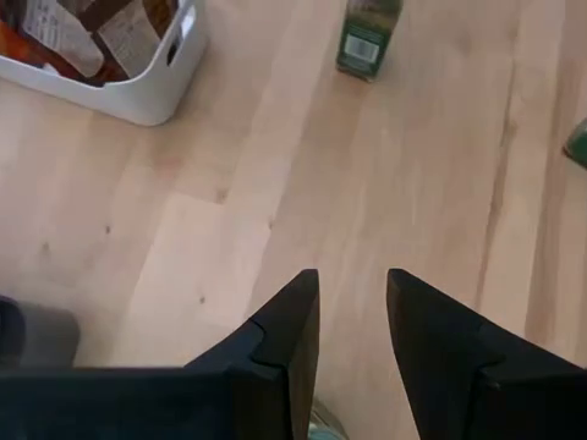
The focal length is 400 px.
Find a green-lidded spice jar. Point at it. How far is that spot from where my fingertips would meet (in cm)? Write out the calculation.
Where the fingertips would meet: at (350, 294), depth ≈ 11.0 cm
Green-lidded spice jar: at (366, 40), depth ≈ 33.7 cm
Ahead = object depth - fingertip depth = 33.7 - 11.0 = 22.7 cm
Right of the fingertips ≈ 3.5 cm
Down from the fingertips ≈ -17.6 cm
Straight-line distance = √(ahead² + right² + down²) = √(22.7² + 3.5² + (-17.6)²) = 28.9 cm
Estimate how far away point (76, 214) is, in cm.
33.5
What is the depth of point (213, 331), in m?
0.32
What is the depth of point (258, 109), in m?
0.37
